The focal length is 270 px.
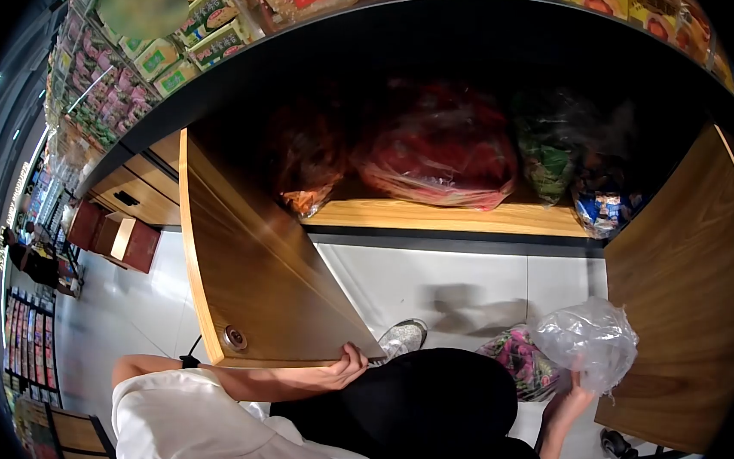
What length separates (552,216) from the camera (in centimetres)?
51.2

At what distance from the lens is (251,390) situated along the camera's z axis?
0.263 m

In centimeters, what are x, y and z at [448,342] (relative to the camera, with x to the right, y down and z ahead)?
(19.1, 26.3, 55.8)

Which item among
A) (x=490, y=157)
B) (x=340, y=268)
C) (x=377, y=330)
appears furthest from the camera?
(x=340, y=268)

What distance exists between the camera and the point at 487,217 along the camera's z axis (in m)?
0.562

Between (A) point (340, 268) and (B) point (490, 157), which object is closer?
(B) point (490, 157)

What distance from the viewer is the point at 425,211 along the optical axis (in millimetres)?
620

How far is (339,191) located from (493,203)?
0.422 m

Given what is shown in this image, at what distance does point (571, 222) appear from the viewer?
0.490m

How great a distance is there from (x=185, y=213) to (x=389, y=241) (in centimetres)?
50.3

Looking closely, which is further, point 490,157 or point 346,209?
point 346,209

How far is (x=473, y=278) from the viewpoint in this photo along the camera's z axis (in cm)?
63.6

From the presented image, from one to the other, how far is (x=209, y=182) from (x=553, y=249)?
0.673m

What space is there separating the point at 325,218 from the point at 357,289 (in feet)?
0.696

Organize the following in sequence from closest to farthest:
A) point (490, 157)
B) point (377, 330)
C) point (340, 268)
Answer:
point (490, 157), point (377, 330), point (340, 268)

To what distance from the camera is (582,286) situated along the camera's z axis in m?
0.509

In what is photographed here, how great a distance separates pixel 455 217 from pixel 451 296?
203 millimetres

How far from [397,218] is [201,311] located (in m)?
0.525

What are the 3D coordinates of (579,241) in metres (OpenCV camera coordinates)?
(0.498, 0.024, 0.470)

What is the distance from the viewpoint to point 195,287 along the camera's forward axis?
160mm

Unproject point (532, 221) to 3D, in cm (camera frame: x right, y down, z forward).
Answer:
(37.9, -2.1, 52.3)

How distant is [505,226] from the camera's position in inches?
21.35

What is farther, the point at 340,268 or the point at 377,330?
the point at 340,268
